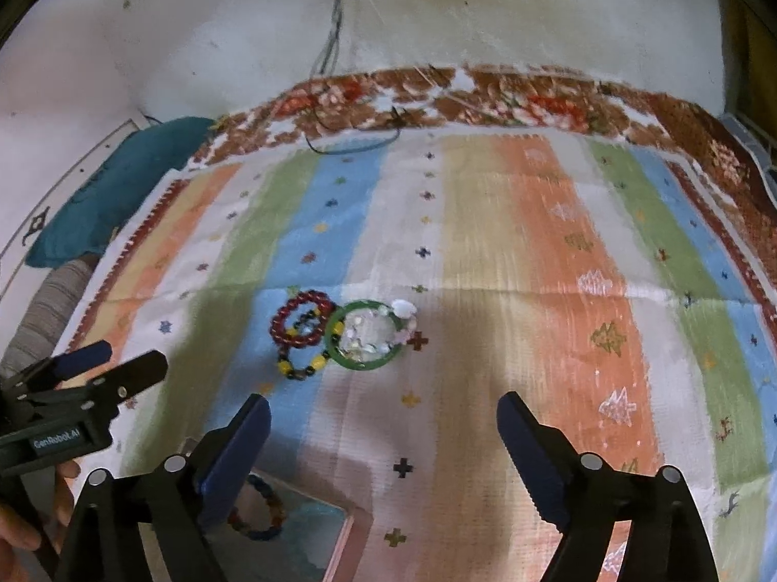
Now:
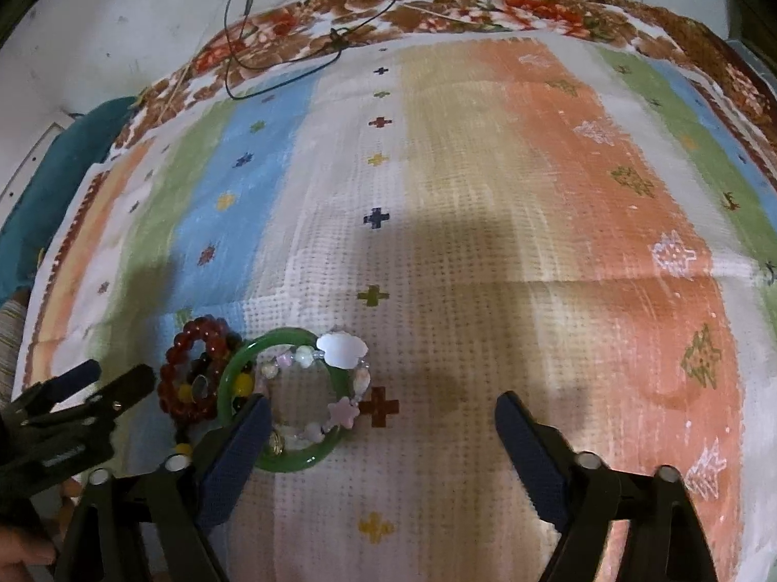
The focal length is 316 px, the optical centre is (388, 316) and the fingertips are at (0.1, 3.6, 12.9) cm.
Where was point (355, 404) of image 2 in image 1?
[407, 335]
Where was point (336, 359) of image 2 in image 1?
[400, 312]
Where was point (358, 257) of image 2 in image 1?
[412, 271]
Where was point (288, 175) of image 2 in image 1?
[367, 220]
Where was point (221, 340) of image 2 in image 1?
[328, 303]
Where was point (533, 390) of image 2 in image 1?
[497, 338]
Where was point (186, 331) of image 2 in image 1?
[298, 297]
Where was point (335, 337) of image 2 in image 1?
[400, 302]
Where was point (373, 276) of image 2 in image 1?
[420, 280]
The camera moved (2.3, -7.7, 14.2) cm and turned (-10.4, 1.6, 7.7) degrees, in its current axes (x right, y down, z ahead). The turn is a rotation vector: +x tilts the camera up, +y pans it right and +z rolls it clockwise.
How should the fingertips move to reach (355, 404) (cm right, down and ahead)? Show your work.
In image 1: (407, 335)
Lens distortion: small
Corrected for the turn = (407, 335) rotated by (10.4, -1.6, -7.7) degrees = (397, 275)
Shift in y = 275 − 404 = -129 px
Pixels from centre = 275 − 316 = -41 px
Depth = (focal length × move down − pixels from centre × move ahead) ÷ shift = (316 × (-7.7) − (-41) × 14.2) ÷ (-129) = (-2433.2 − (-582.2)) ÷ (-129) = -1851 ÷ (-129) = 14.3 cm
Right of the camera = (x − centre x) × depth ÷ focal length = (355 − 388) × 14.3 ÷ 316 = -1.5 cm
Down from the camera = (y − centre y) × depth ÷ focal length = (404 − 316) × 14.3 ÷ 316 = 4.0 cm
From the fingertips = (right, down, depth) − fingertips = (-1.5, 4.0, 14.3) − (0.1, 3.6, 12.9) = (-1.6, 0.4, 1.4) cm
Is that point where the fingertips would close? maybe
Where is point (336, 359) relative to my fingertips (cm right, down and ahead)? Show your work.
In image 1: (400, 312)
Lens distortion: small
Corrected for the turn = (400, 312) rotated by (10.4, -1.6, -7.7) degrees = (387, 253)
Shift in y = 253 − 359 = -106 px
Pixels from centre = 253 − 316 = -63 px
Depth = (focal length × move down − pixels from centre × move ahead) ÷ shift = (316 × (-7.7) − (-63) × 14.2) ÷ (-106) = (-2433.2 − (-894.6)) ÷ (-106) = -1538.6 ÷ (-106) = 14.5 cm
Right of the camera = (x − centre x) × depth ÷ focal length = (336 − 388) × 14.5 ÷ 316 = -2.4 cm
Down from the camera = (y − centre y) × depth ÷ focal length = (359 − 316) × 14.5 ÷ 316 = 2.0 cm
From the fingertips = (right, down, depth) − fingertips = (-2.4, 2.0, 14.5) − (0.1, 3.6, 12.9) = (-2.5, -1.6, 1.6) cm
Is that point where the fingertips would close? no
